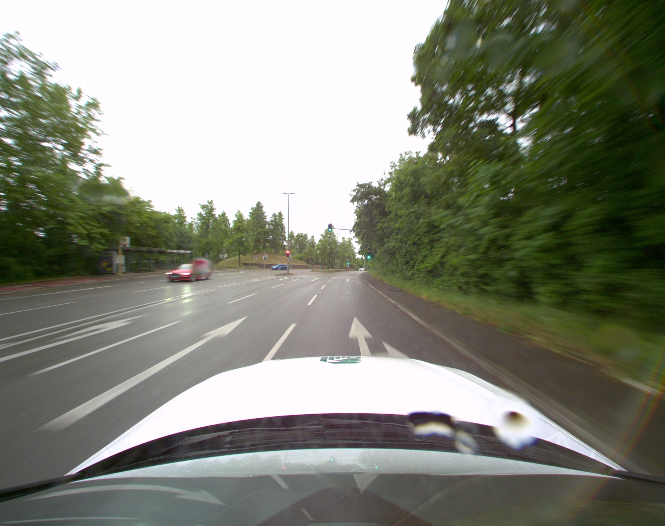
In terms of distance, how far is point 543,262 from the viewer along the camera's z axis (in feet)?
17.6

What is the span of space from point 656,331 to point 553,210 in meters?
2.46

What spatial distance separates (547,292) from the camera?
5.24 metres

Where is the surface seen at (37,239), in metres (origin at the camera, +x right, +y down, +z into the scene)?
(-20.72, -1.51, 17.22)

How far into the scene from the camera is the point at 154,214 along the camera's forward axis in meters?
27.4

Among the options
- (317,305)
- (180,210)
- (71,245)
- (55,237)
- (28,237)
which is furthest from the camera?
(180,210)

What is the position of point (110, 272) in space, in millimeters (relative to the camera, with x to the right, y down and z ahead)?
(-20409, 1005, 22425)

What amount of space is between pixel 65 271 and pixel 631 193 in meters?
30.9

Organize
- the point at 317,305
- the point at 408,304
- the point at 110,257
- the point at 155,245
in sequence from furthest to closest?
1. the point at 155,245
2. the point at 110,257
3. the point at 317,305
4. the point at 408,304

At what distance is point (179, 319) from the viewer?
685 centimetres

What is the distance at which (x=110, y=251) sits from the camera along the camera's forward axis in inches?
881

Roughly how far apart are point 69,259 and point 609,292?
99.4ft

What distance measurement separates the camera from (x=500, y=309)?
5915 millimetres

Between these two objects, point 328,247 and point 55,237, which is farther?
point 328,247

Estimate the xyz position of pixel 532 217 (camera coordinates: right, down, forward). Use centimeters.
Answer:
(456, -100, 582)

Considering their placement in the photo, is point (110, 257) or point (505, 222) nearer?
point (505, 222)

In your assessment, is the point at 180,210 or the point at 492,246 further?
the point at 180,210

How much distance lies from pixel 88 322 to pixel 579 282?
10831mm

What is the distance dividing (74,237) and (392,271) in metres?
25.5

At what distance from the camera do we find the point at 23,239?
52.6 ft

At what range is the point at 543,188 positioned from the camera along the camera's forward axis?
6.54 m

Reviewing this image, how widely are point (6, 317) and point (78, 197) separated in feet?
60.8

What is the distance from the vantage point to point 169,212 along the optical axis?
3714 centimetres
